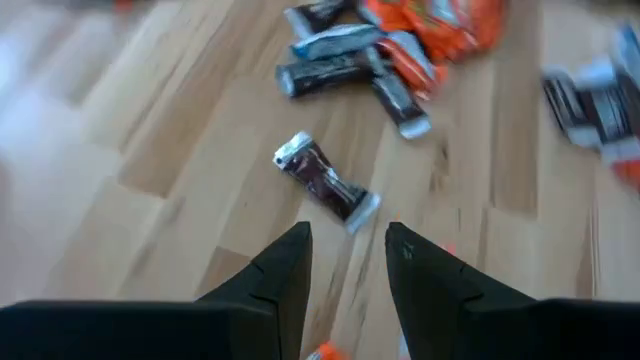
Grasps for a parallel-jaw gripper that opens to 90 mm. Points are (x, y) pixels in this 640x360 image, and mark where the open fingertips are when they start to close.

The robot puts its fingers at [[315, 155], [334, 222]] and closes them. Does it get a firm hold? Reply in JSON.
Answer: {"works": false, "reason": "too_narrow"}

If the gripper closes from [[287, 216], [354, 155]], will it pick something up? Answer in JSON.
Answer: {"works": true}

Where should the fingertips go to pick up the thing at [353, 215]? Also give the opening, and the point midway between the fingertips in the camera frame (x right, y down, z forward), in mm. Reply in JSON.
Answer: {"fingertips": [[301, 206], [344, 163]], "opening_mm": 47, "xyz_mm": [1, 1, 236]}

